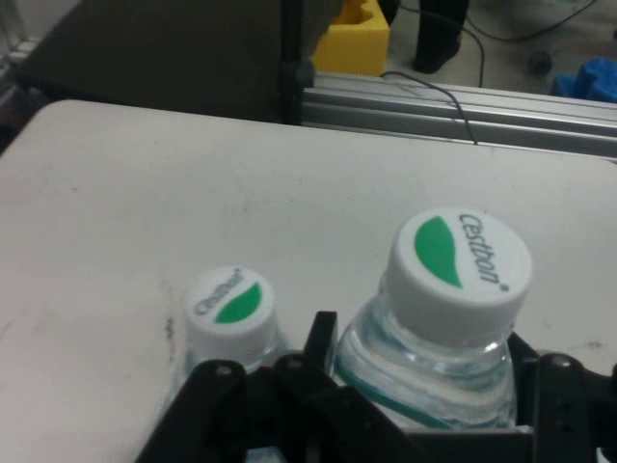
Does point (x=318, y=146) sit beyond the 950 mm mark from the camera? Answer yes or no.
No
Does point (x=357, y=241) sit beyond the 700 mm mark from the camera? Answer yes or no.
No
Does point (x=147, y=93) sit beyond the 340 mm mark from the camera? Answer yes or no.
Yes
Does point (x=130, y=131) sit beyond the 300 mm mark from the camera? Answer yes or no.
Yes
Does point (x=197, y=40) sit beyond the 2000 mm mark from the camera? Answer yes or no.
No
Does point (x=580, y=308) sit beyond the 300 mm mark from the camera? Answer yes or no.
Yes
